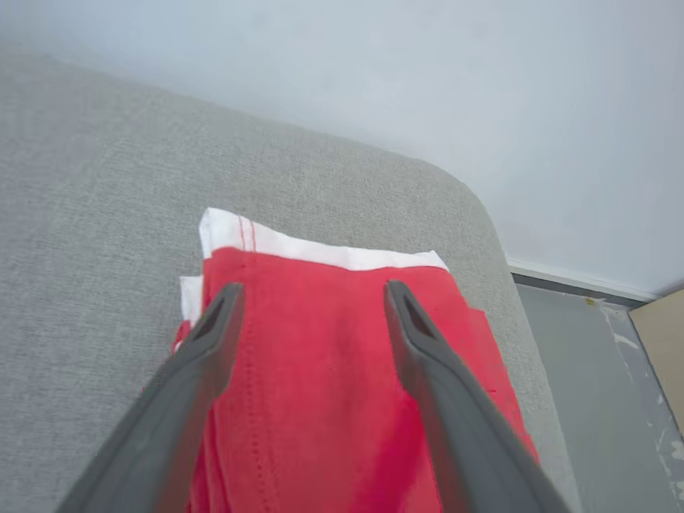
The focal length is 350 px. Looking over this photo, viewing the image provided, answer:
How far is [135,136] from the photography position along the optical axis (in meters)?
0.26

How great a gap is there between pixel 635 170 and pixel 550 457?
51.3 centimetres

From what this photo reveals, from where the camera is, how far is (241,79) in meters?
0.42

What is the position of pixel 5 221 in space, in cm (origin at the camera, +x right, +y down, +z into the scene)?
(-18.7, -2.0, 18.3)

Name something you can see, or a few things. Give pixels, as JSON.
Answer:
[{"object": "grey floor", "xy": [589, 399]}]

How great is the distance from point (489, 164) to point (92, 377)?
53.8 centimetres

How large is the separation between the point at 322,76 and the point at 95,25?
247 mm

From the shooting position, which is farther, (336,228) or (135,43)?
(135,43)

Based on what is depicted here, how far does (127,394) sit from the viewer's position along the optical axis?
16.2 centimetres

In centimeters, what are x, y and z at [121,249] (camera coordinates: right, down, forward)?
(-13.1, -0.5, 20.1)

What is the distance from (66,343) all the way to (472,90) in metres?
0.47

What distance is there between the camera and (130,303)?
18.6 cm

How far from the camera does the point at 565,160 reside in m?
0.53

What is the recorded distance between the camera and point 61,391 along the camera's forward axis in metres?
0.15

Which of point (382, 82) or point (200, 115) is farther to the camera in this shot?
point (382, 82)

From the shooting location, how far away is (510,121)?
0.48 metres

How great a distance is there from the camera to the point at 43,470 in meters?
0.13

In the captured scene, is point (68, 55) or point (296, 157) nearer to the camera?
point (296, 157)
